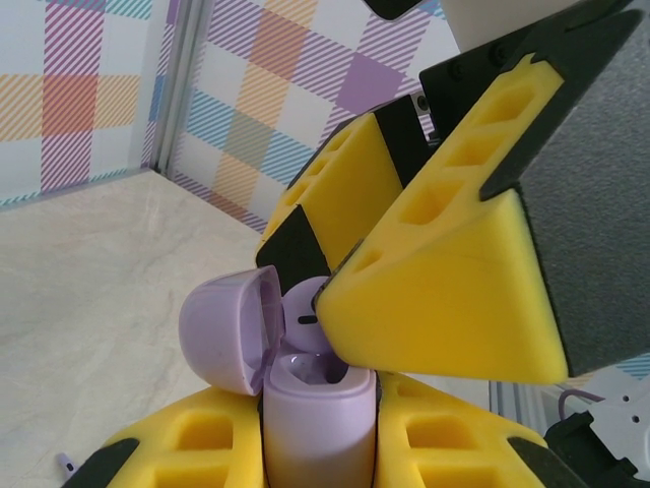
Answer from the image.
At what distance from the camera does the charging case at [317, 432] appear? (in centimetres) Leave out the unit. 6.2
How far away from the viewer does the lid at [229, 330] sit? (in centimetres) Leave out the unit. 6.5
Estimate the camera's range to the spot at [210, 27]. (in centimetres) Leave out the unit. 70.7
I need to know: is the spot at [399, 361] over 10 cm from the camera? no
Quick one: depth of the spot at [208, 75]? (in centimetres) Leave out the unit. 74.2
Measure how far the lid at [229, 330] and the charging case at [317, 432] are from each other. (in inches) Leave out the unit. 0.8
